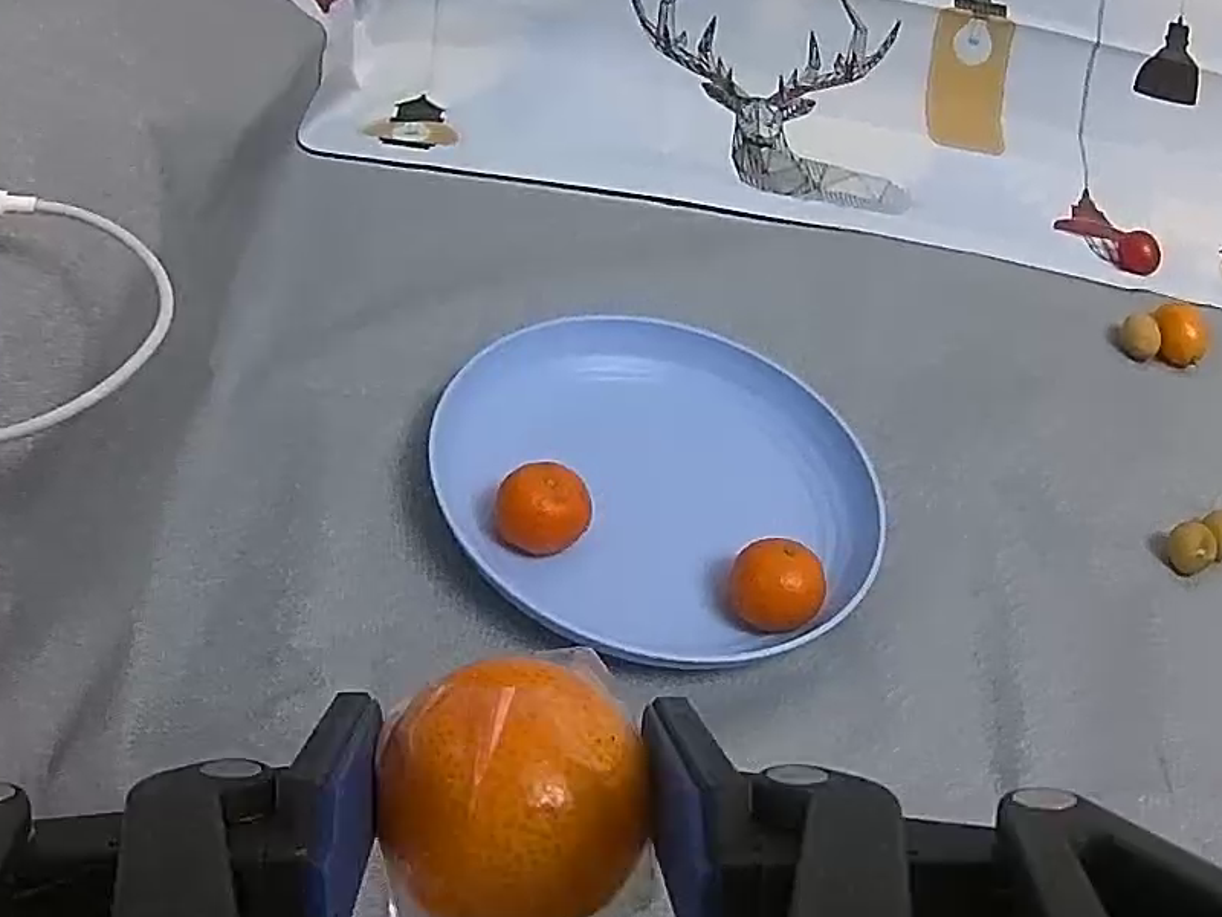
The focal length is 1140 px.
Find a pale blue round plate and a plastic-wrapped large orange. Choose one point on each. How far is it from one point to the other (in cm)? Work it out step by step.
Pale blue round plate: pixel (628, 381), depth ≈ 52.3 cm
Plastic-wrapped large orange: pixel (514, 793), depth ≈ 12.1 cm
Offset across the image ≈ 8.4 cm
Depth offset = 52.3 − 12.1 = 40.2 cm
Distance = √(offset across the image² + depth offset²) = √(8.4² + 40.2²) = 41.1 cm
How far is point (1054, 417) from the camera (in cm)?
56.0
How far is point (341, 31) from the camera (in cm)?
68.2
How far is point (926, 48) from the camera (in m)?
0.725
